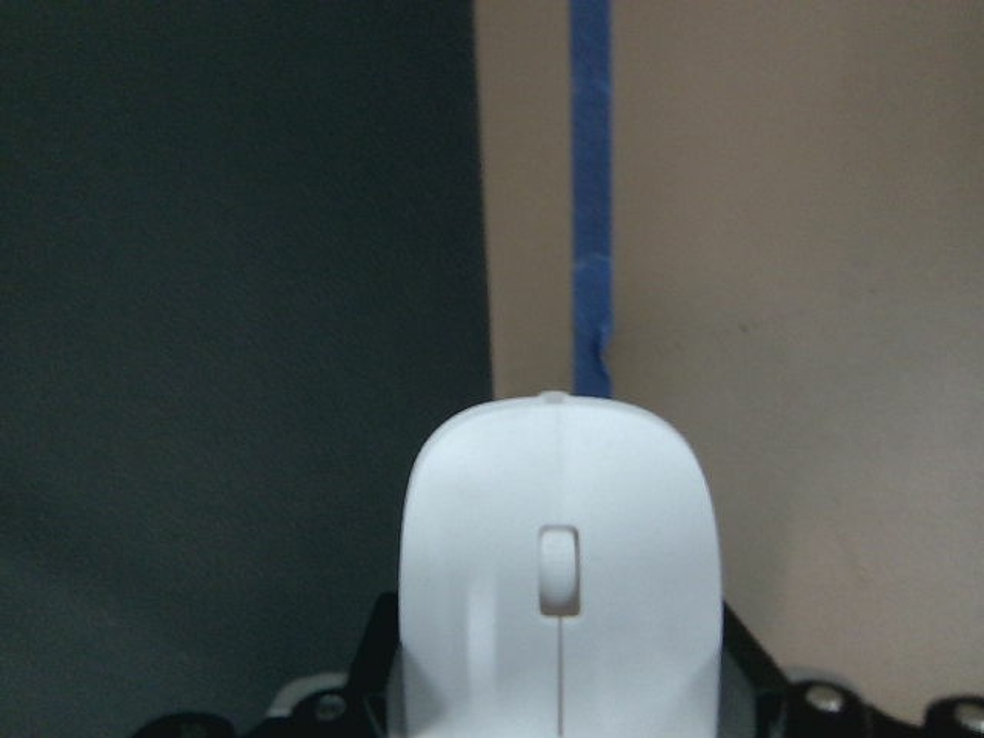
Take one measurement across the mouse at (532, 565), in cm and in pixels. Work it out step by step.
Real span ~ 5.7 cm
Edges: (400, 565), (718, 565)
Apparent span = 718 - 400 = 318 px
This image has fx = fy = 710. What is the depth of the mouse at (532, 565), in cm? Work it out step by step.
Depth = focal length * real span / apparent span = 710 * 5.7 / 318 = 12.7 cm
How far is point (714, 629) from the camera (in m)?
0.128
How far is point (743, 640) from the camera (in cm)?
13.0
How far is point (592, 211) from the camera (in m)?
0.180
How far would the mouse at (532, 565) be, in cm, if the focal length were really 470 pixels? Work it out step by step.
Depth = focal length * real span / apparent span = 470 * 5.7 / 318 = 8.4 cm
